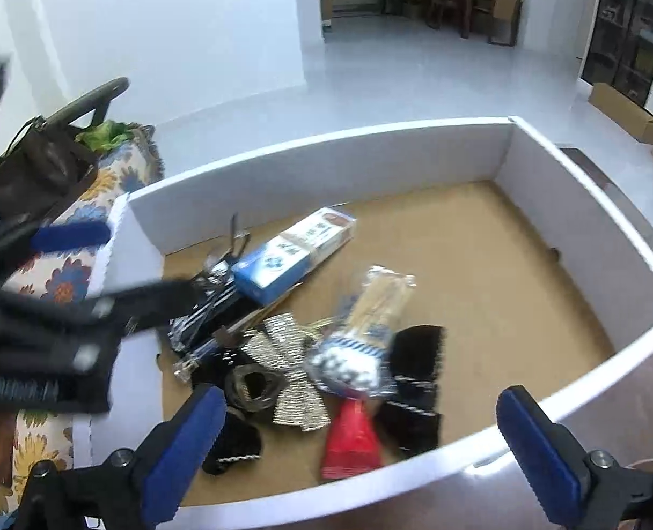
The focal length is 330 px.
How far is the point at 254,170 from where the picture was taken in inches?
14.43

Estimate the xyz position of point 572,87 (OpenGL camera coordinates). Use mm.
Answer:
(2356, 1850, -2253)

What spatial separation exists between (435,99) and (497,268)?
2.129 metres

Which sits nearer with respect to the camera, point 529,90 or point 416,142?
point 416,142

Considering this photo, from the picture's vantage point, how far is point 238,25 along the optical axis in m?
1.769

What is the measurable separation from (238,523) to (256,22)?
249.1cm

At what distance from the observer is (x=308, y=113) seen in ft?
6.703

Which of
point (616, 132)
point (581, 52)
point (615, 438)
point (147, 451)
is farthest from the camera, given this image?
point (581, 52)

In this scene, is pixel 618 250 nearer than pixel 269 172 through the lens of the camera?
Yes

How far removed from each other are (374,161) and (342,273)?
0.146 meters

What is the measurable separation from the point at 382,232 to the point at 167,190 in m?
0.265

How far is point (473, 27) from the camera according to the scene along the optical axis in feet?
9.920

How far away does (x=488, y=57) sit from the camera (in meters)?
2.663

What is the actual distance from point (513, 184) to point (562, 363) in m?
0.261

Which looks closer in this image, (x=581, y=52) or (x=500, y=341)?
(x=500, y=341)

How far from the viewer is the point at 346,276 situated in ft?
1.191

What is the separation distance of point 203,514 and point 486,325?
307 mm

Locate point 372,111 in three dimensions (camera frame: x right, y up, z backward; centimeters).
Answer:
(27.4, 99.8, -197.1)

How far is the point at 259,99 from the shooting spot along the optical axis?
2.295 meters

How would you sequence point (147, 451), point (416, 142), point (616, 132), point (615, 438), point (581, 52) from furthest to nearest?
point (581, 52), point (616, 132), point (416, 142), point (615, 438), point (147, 451)

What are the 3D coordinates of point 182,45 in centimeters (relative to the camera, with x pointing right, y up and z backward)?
(-101.1, 150.6, -173.8)

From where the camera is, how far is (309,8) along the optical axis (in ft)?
8.692

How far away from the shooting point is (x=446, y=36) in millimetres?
3060
